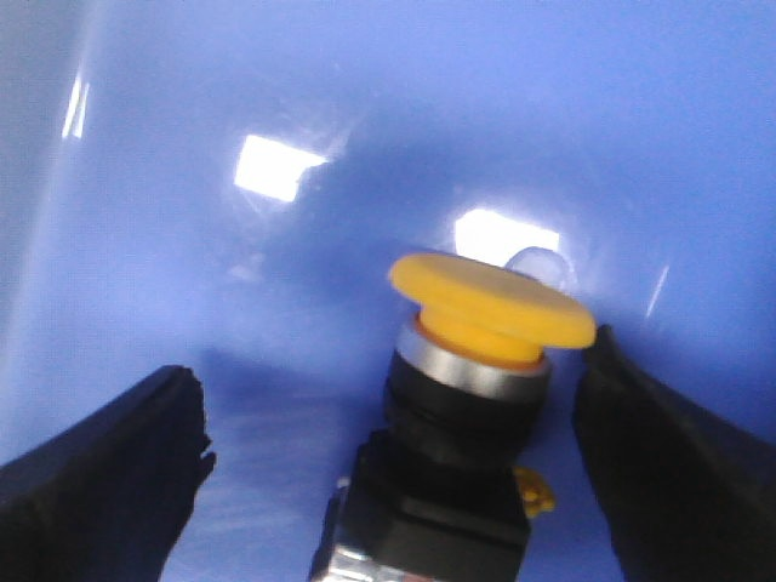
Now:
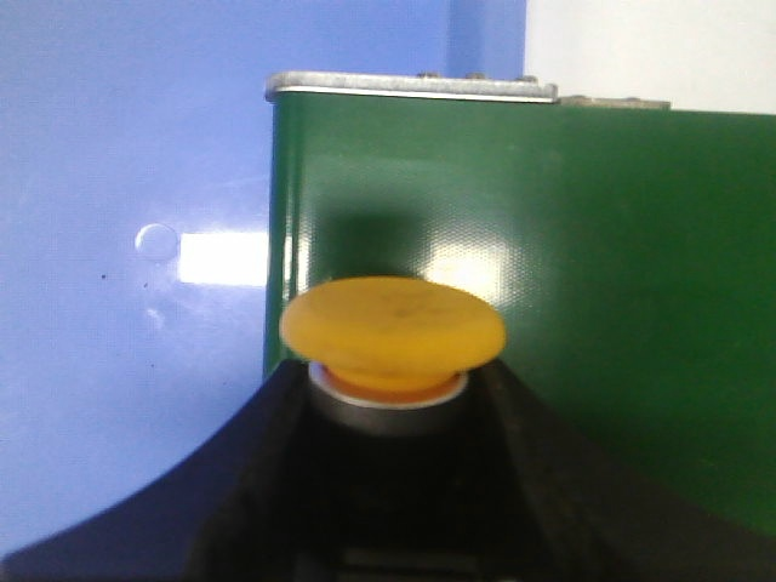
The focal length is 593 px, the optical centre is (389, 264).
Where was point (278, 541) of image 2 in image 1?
on the gripper
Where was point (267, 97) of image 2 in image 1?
out of view
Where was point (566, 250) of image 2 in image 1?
out of view
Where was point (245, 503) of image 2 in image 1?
on the gripper
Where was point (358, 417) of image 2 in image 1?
moved
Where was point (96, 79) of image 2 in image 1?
out of view
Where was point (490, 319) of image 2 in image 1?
moved
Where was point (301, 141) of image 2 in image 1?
out of view
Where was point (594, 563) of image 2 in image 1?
on the gripper
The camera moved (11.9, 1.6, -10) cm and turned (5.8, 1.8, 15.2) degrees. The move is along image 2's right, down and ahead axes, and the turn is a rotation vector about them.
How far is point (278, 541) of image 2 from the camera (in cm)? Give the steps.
Match in image 1: it moves with the camera, so can't triangulate
Estimated depth ≈ 9.4 cm
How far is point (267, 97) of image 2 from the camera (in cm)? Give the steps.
Match in image 1: out of view, so can't triangulate
Estimated depth ≈ 17.7 cm
